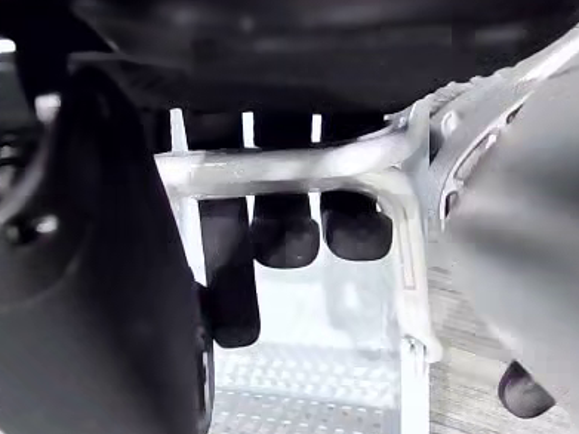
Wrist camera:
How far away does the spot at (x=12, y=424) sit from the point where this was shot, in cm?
Around 7.6 centimetres.
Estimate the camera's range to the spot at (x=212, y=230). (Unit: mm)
I'd estimate 127 millimetres.
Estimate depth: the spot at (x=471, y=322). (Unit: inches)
Approximately 21.5 inches.
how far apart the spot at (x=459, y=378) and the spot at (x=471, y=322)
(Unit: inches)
Roughly 2.9 inches.
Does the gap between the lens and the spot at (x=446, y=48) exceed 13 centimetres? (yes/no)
No.
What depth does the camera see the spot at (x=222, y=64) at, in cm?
I'd estimate 5.8 centimetres.
